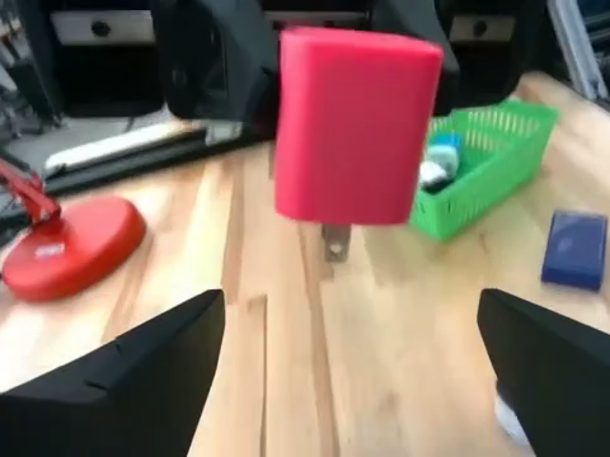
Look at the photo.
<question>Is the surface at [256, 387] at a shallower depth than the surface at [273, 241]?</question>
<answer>Yep</answer>
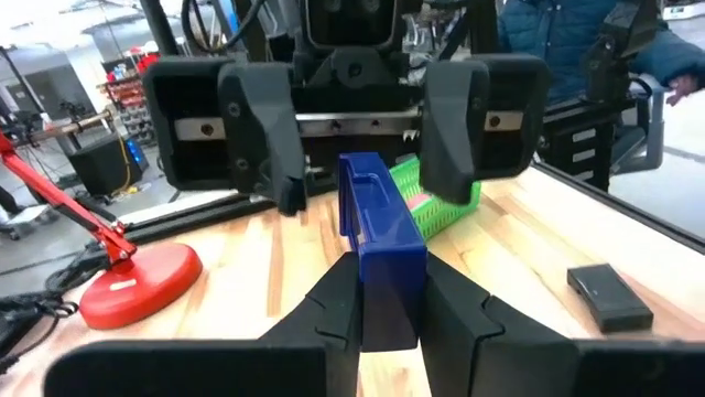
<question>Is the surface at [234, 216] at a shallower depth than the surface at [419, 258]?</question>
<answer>Nope</answer>
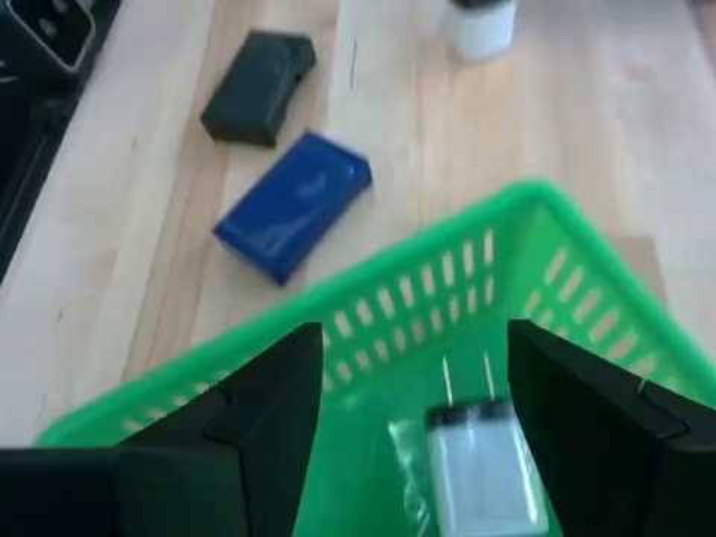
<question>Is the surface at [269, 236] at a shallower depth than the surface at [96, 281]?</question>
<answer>Yep</answer>
